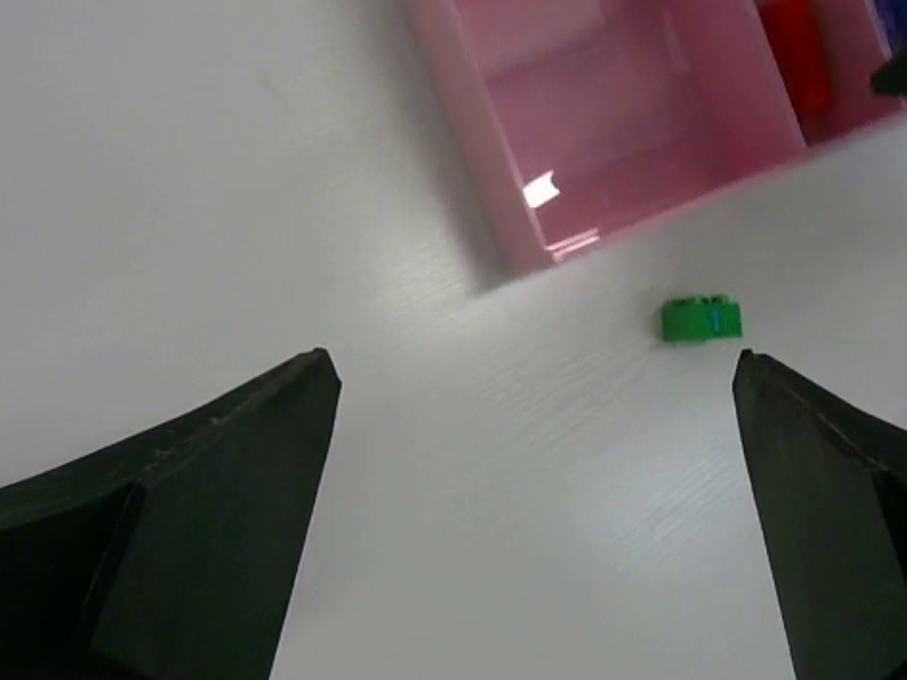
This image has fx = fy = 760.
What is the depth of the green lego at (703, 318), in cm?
41.3
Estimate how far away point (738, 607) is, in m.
0.423
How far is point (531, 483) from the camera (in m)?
0.388
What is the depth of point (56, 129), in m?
0.329
